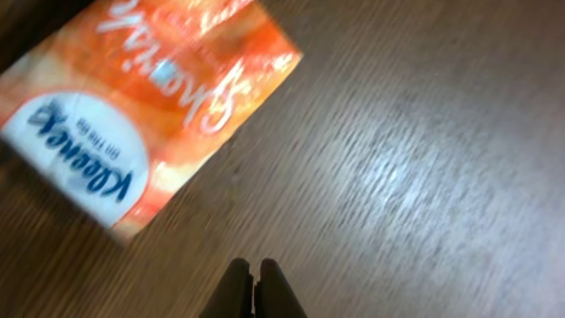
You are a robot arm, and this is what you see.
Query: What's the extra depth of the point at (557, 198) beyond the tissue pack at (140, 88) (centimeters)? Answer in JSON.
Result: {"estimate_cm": 10.5}
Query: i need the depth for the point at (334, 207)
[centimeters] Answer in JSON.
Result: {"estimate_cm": 15.7}
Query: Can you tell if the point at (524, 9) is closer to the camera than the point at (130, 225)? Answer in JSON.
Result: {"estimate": false}
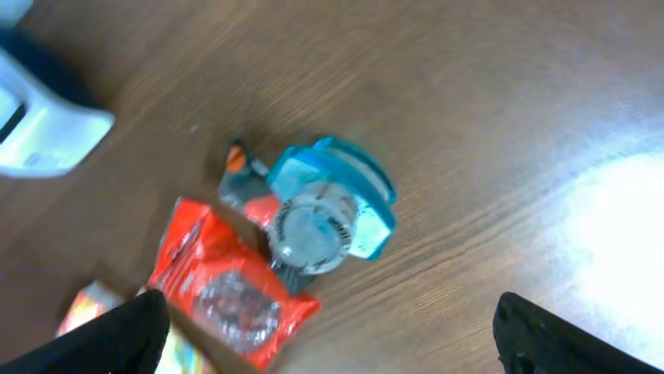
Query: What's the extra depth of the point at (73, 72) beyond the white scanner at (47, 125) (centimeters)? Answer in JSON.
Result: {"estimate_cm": 5.3}
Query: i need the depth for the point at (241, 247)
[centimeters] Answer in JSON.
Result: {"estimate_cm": 30.7}
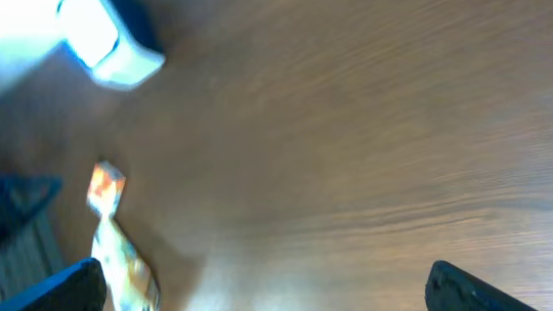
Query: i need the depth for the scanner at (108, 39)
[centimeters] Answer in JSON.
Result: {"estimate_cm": 41.1}
